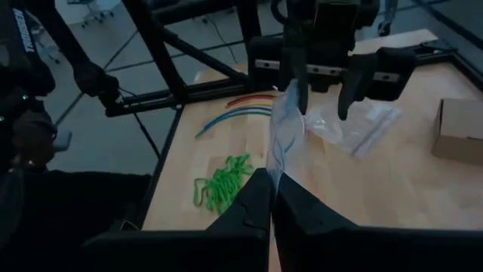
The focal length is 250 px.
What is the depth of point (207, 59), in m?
0.655
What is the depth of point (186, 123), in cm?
69.1
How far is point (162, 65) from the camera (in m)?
0.667
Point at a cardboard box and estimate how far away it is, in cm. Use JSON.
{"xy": [458, 123], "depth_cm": 41.7}
